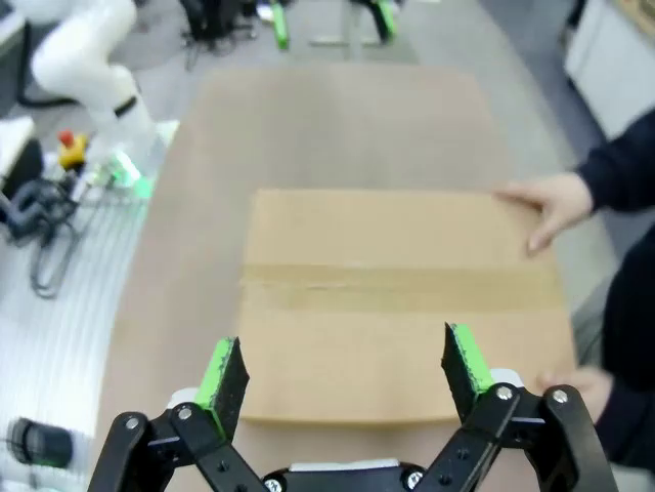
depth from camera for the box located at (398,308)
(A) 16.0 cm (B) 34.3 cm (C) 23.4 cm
B
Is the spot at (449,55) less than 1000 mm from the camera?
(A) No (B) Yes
A
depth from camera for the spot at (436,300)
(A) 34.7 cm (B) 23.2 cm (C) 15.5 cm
A
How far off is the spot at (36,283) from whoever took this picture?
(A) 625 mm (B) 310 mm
A
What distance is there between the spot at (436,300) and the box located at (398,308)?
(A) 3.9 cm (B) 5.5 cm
A
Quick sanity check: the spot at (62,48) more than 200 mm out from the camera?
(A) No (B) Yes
B
